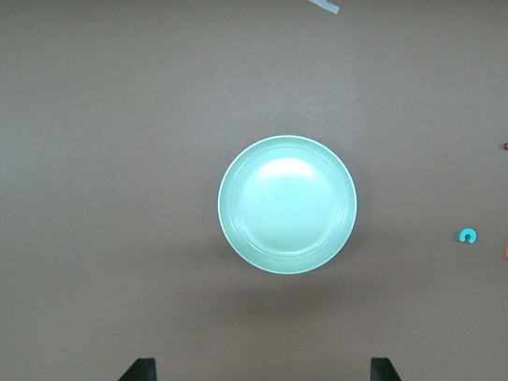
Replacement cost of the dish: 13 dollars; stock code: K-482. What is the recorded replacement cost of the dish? The recorded replacement cost of the dish is 13 dollars.
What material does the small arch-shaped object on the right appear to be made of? It appears to be plastic.
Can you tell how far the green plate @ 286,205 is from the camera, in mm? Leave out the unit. 535
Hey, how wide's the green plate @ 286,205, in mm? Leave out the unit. 198
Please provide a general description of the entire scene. A round, pale green plate lies near the centre of a plain greyish-brown surface. A small blue arch-shaped object is to its right, with small reddish items partly visible at the right edge and a pale strip at the top edge. Two dark gripper tips appear at the bottom of the photo.
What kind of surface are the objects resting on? A plain, greyish-brown flat surface.
